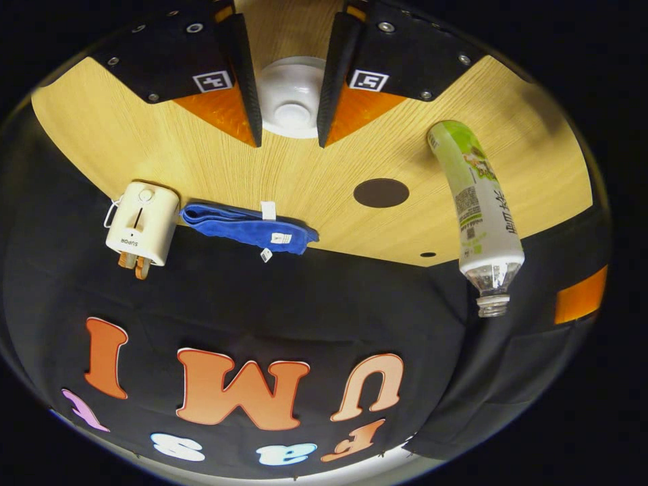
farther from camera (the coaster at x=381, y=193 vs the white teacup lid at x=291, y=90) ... the coaster
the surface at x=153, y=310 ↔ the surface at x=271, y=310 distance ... 32.4 centimetres
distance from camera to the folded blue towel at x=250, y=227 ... 47.1 centimetres
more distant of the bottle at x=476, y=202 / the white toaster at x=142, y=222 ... the white toaster
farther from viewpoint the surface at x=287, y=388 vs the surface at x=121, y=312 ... the surface at x=287, y=388
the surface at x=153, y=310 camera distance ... 39.5 centimetres
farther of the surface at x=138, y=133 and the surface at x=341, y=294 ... the surface at x=341, y=294
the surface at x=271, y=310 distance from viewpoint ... 54.6 centimetres
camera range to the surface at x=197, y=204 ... 38.5 centimetres
